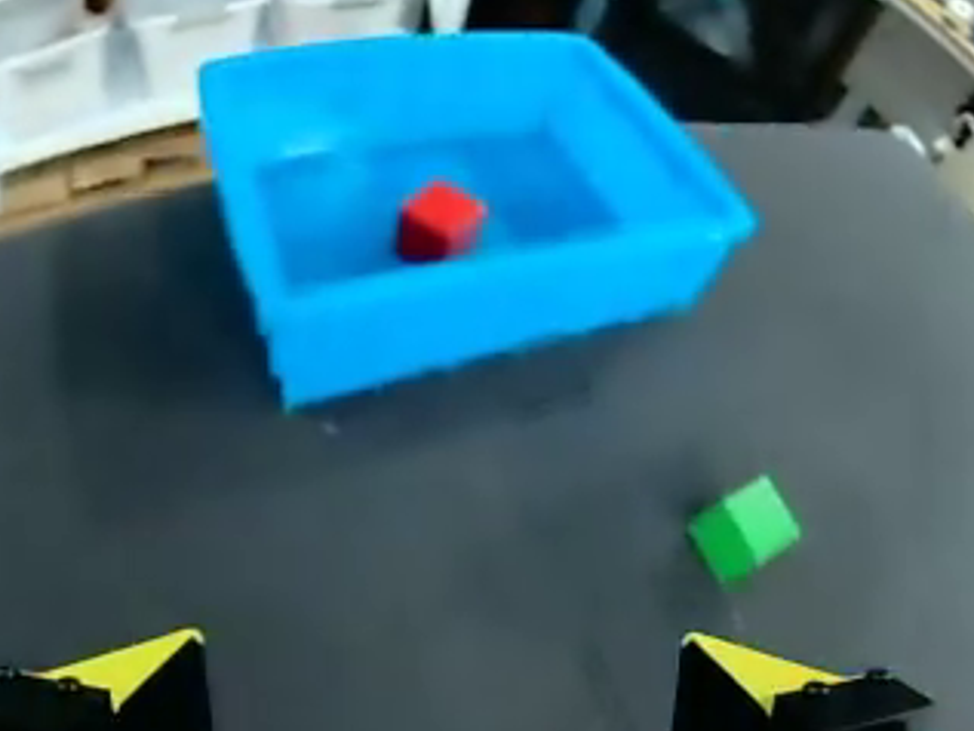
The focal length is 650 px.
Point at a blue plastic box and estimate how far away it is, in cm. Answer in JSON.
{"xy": [336, 305], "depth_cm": 20.7}
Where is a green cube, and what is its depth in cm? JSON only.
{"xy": [745, 529], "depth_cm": 23.7}
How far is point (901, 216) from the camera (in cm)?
46.1
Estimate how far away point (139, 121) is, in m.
1.208
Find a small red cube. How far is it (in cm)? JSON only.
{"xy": [437, 222], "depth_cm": 28.5}
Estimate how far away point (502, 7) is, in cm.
142.3
